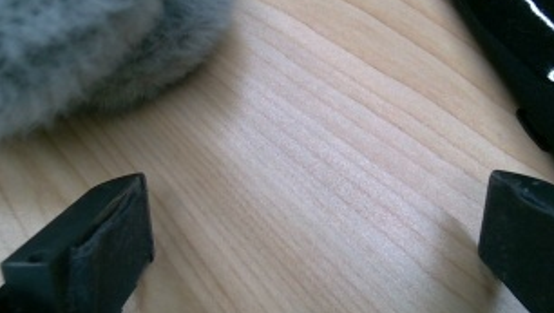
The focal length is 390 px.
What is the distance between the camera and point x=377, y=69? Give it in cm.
About 12.8 cm.
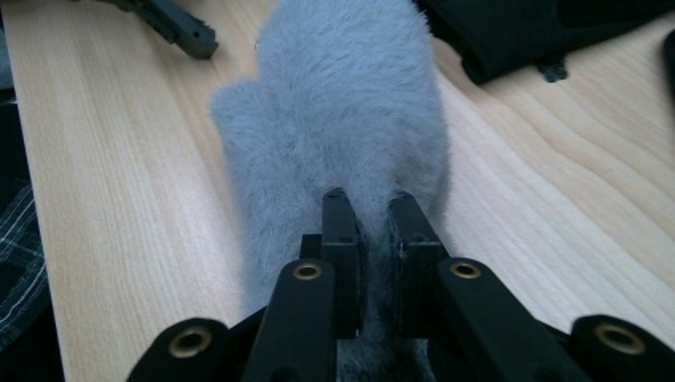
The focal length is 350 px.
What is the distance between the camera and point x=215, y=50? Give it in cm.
About 20.5 cm.
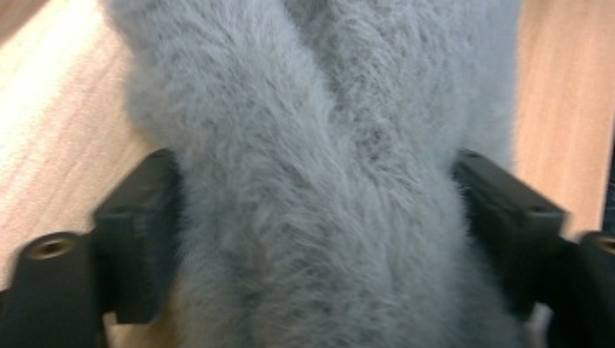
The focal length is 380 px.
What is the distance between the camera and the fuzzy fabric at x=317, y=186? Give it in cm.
About 8.2 cm.
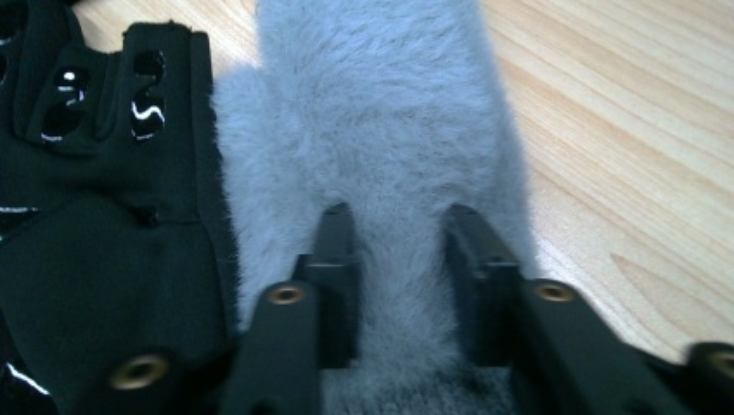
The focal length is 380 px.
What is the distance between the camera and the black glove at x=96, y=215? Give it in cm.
About 10.8 cm.
